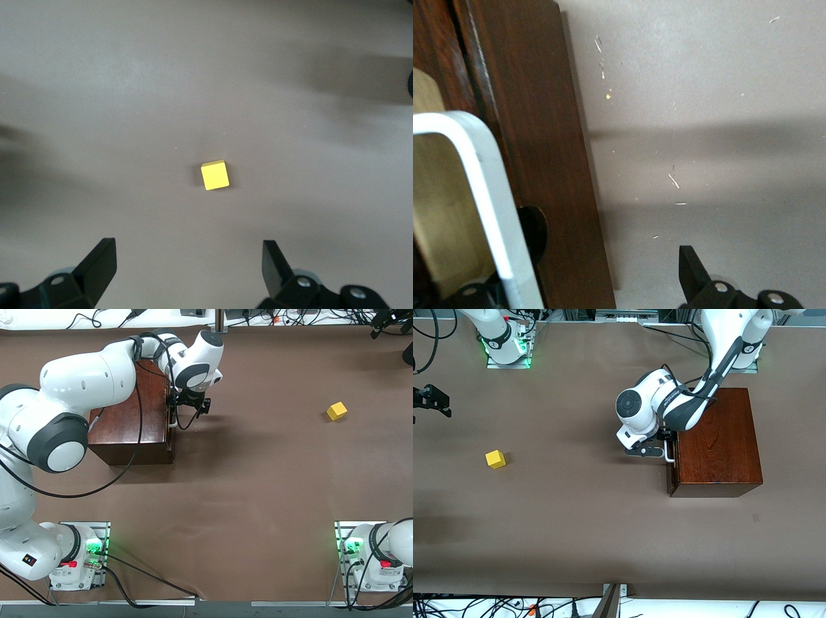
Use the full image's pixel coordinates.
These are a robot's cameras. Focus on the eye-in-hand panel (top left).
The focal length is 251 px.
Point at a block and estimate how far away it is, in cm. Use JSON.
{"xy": [215, 175], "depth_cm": 51.1}
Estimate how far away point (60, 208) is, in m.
0.58
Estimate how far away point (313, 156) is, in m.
0.55
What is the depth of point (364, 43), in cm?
51.4
